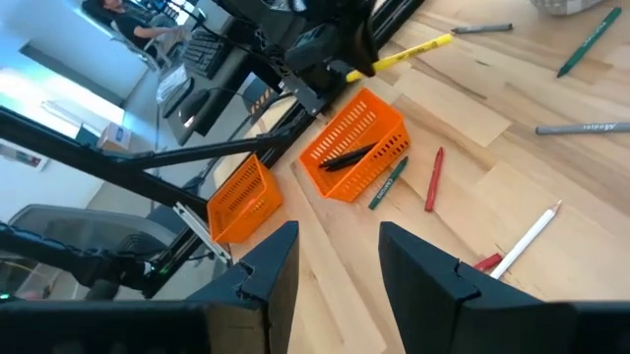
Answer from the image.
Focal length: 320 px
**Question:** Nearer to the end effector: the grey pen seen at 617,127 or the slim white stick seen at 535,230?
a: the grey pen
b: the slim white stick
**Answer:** b: the slim white stick

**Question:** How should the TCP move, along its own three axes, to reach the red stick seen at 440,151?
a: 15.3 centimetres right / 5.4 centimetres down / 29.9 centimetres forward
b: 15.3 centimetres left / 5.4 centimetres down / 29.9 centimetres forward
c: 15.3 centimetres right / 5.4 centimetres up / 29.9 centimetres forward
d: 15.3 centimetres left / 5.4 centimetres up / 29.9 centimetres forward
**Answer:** a: 15.3 centimetres right / 5.4 centimetres down / 29.9 centimetres forward

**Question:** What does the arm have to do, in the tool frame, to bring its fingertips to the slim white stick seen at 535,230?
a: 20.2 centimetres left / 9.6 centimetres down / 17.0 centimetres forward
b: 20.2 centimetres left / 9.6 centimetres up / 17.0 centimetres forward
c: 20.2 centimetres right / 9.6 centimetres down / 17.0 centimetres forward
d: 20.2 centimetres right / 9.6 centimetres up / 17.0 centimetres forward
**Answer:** c: 20.2 centimetres right / 9.6 centimetres down / 17.0 centimetres forward

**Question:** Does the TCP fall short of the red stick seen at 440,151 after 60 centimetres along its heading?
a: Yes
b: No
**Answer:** b: No

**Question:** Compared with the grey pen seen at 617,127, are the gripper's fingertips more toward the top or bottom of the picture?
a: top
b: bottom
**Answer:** b: bottom

